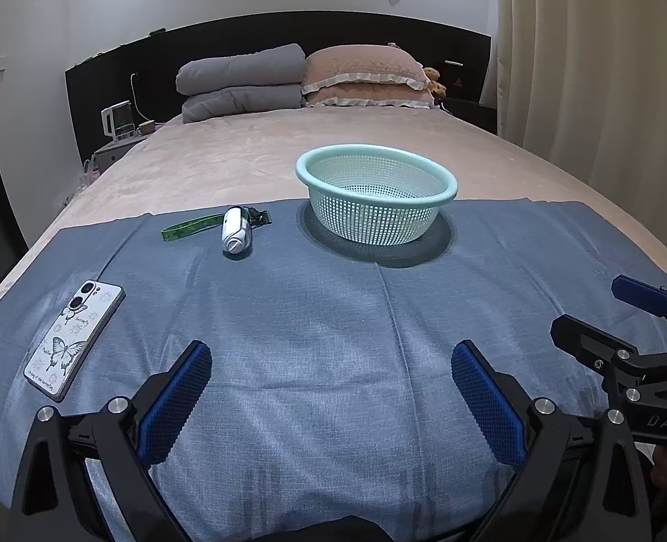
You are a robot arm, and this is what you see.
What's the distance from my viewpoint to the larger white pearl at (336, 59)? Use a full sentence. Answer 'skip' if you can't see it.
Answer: skip
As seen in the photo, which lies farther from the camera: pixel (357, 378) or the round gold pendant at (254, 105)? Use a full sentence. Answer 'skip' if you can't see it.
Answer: skip
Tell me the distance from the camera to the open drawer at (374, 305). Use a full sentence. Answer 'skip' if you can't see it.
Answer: skip
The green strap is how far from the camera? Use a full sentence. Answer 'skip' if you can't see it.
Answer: The distance from the camera to the green strap is 376 millimetres.
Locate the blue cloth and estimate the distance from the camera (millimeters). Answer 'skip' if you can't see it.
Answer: (331, 331), 256 millimetres
